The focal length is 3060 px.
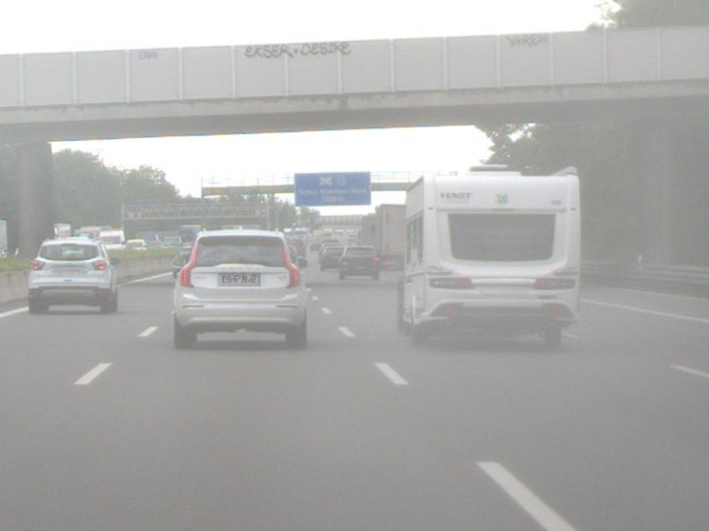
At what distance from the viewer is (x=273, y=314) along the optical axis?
1677 inches

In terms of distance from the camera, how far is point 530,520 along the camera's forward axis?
1664 cm

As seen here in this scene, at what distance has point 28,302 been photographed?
219 feet

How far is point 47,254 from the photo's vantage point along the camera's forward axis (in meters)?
65.4

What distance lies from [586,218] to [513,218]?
5.21 m

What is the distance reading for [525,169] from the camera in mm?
42986

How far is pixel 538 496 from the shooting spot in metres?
18.2

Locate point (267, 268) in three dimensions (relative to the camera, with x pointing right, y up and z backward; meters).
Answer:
(-1.22, -0.05, -42.56)

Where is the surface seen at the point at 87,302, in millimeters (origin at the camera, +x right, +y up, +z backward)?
(-5714, -782, -65333)

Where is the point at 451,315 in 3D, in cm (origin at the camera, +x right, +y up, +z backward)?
(137, -70, -4284)

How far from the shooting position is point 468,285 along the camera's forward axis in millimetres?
42566

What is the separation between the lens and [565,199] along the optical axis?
140 feet

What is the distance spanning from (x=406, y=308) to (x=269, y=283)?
1927mm

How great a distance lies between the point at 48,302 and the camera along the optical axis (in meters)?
69.7

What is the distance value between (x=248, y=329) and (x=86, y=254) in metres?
23.1

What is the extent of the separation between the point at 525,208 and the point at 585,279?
1293 mm
